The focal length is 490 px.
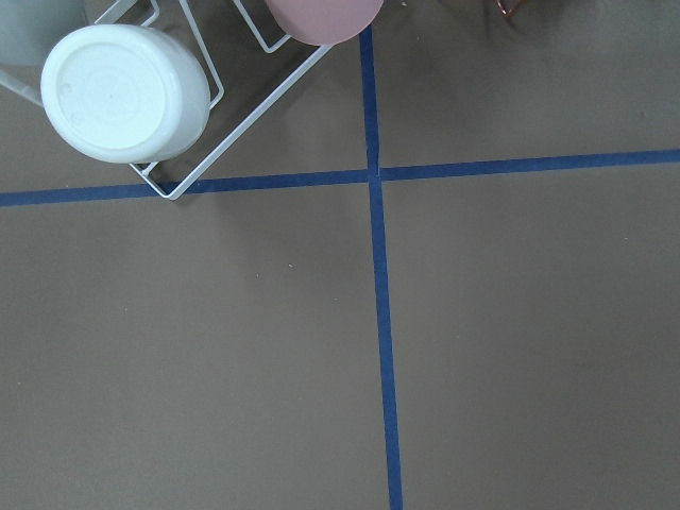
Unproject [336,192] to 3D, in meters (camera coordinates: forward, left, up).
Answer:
(0.364, 0.003, 0.048)

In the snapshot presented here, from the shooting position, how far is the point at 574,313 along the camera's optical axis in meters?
0.366

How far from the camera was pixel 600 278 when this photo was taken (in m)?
0.366

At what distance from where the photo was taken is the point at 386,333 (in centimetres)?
36.4

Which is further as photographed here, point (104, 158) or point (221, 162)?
point (221, 162)

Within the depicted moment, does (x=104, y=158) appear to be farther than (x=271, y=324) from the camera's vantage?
No

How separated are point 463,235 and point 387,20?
0.168 meters

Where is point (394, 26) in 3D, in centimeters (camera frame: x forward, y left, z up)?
(36.5, -4.0, 17.1)

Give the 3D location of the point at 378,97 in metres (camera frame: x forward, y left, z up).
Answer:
(0.365, -0.028, 0.119)

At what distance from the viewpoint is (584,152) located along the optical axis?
1.201 feet

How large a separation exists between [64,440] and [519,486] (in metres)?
0.337

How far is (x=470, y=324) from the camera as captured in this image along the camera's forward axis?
1.197 ft

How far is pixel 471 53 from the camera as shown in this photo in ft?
1.198

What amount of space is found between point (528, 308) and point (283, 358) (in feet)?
0.606

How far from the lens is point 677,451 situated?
0.366 m

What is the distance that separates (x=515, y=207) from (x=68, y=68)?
0.294 m

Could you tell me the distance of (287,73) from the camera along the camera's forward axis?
1.188 ft

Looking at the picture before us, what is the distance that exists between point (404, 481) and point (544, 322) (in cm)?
15.7

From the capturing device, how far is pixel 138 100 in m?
0.205

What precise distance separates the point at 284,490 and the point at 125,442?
12.1cm
